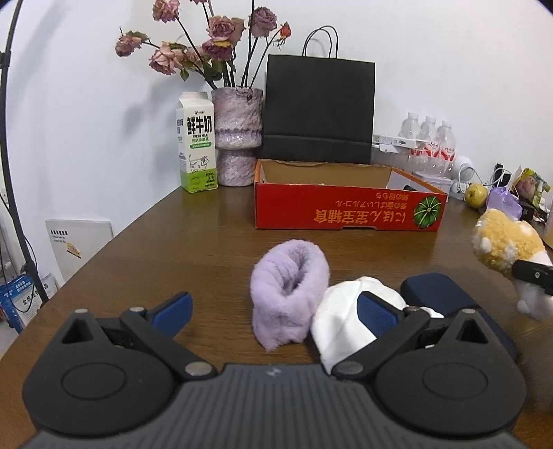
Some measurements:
depth to the spot at (188, 130) = 50.8 centimetres.
3D distance between the spot at (124, 318) and the spot at (188, 130) = 51.2 centimetres.
nearer the camera, the spot at (227, 27) or the spot at (336, 182) = The spot at (227, 27).
shallower of the spot at (124, 318) and the spot at (64, 200) = The spot at (124, 318).
depth of the spot at (423, 226) = 39.4 centimetres.
depth of the spot at (369, 356) = 6.4 centimetres.
